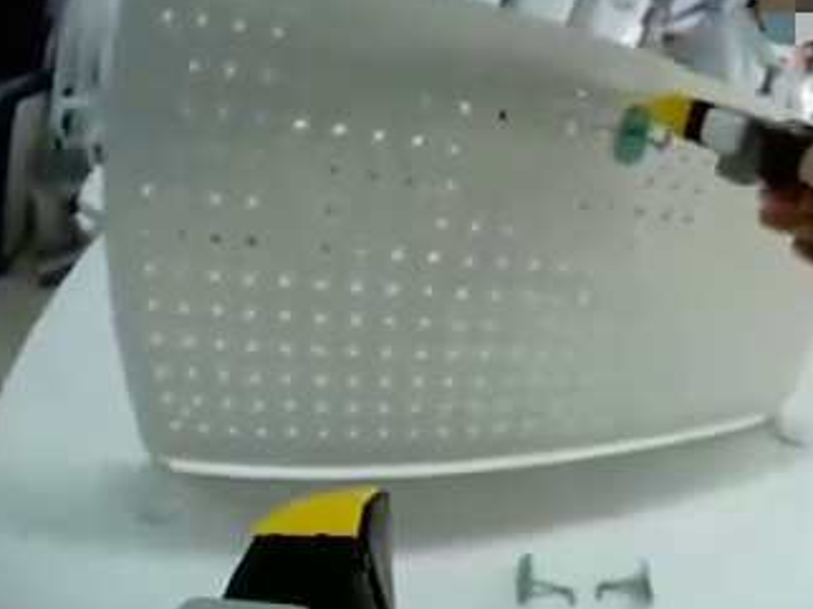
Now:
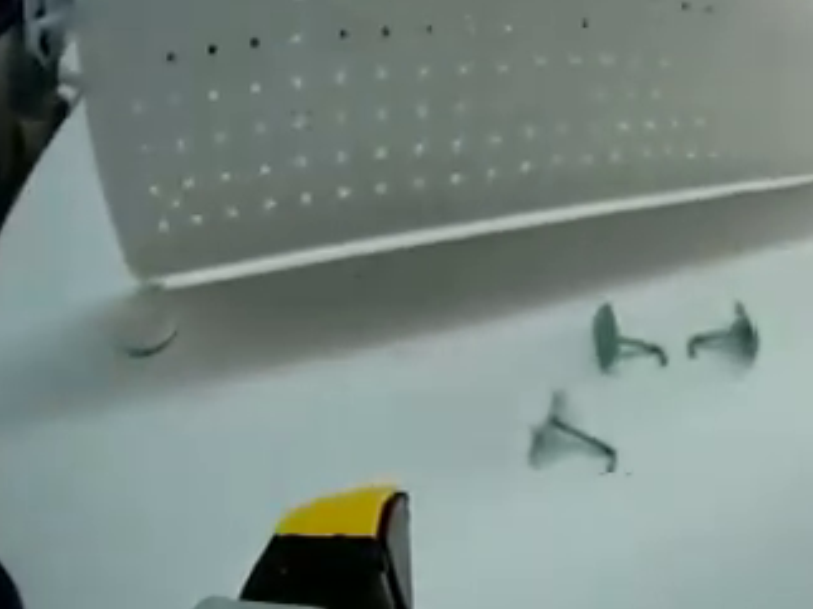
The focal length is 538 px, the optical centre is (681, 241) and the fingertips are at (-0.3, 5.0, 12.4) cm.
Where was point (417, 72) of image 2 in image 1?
[384, 321]
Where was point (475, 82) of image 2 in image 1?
[432, 336]
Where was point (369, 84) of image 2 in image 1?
[344, 328]
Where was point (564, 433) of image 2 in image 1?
out of view
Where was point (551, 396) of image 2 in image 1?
out of view
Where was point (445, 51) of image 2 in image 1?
[407, 307]
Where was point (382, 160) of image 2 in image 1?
[354, 389]
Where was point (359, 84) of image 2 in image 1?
[336, 326]
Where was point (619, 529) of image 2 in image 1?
out of view
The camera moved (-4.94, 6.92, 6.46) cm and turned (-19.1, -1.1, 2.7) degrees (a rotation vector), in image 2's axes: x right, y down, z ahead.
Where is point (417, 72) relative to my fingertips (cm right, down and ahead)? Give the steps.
In image 1: (384, 321)
Lens distortion: too large to triangulate
Depth by eye ≈ 27.6 cm
Right of the camera ≈ -15.4 cm
Down from the camera ≈ -9.9 cm
Offset = (right, down, depth) − fingertips = (-15.4, -9.9, 27.6) − (-0.3, 5.0, 12.4) = (-15.1, -14.9, 15.2) cm
Between the fingers? no
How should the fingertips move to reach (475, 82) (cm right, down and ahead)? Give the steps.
In image 1: (432, 336)
Lens distortion: too large to triangulate
Depth by eye ≈ 30.5 cm
Right of the camera ≈ -12.7 cm
Down from the camera ≈ -9.9 cm
Offset = (right, down, depth) − fingertips = (-12.7, -9.9, 30.5) − (-0.3, 5.0, 12.4) = (-12.4, -14.9, 18.1) cm
Between the fingers? no
